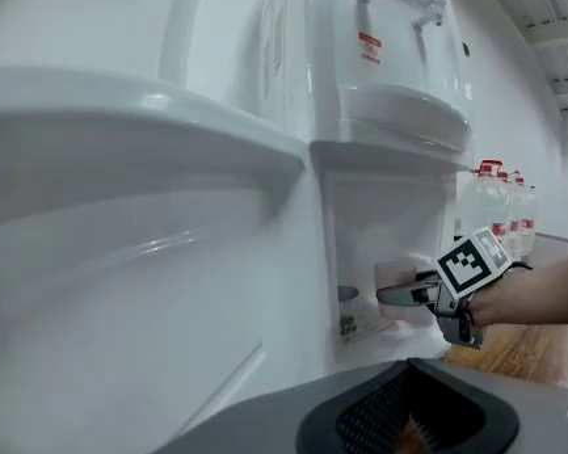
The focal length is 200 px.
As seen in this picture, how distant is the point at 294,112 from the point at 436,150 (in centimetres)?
18.0

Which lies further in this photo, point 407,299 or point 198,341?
point 407,299

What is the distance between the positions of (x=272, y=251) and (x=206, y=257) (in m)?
0.069

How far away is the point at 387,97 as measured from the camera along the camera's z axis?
0.543 ft

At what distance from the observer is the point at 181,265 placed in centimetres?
11.2

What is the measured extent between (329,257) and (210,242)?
0.140 m

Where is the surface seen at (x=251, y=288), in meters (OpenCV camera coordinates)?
(-0.028, 0.049, 0.160)

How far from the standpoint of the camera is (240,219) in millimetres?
155

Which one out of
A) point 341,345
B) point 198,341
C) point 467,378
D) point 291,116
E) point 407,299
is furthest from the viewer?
point 341,345

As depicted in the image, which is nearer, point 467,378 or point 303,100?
point 467,378

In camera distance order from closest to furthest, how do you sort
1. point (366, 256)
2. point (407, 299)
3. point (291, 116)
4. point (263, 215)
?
point (263, 215), point (291, 116), point (407, 299), point (366, 256)

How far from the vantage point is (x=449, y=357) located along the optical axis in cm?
27.2

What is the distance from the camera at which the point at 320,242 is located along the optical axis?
0.193 meters

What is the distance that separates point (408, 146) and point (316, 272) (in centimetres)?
17.6

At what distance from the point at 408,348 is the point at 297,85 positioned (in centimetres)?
45.2

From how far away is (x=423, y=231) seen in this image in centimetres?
33.2

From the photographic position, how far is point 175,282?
107mm

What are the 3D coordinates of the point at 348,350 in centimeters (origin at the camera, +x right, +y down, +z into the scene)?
(11.0, 22.8, 30.3)

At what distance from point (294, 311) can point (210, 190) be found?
14.3 cm

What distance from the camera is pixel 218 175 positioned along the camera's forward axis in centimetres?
13.3

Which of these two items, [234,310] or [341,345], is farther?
[341,345]

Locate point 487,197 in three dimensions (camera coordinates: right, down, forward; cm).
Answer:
(88.6, -18.8, 60.3)

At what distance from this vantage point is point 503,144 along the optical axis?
89.2 cm
